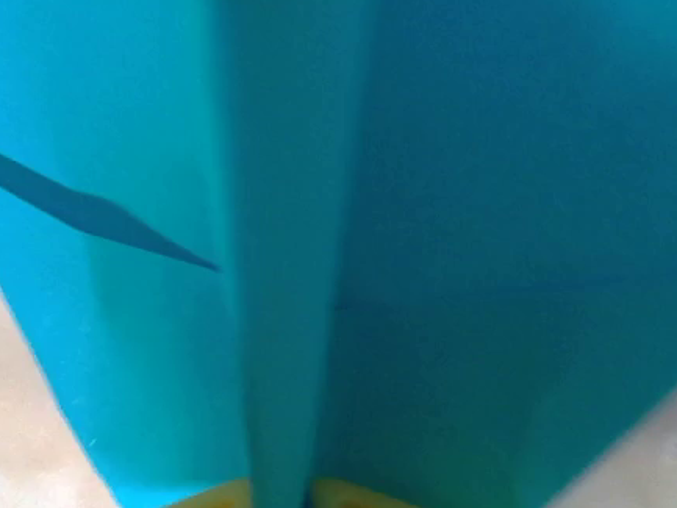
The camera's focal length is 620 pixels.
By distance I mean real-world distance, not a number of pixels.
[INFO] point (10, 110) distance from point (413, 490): 3.1 inches
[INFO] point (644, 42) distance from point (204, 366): 2.7 inches
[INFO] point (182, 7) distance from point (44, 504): 3.4 inches
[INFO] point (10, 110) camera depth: 3.1 inches
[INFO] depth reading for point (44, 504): 4.1 inches
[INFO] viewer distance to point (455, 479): 3.7 inches
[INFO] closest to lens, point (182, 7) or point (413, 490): point (182, 7)
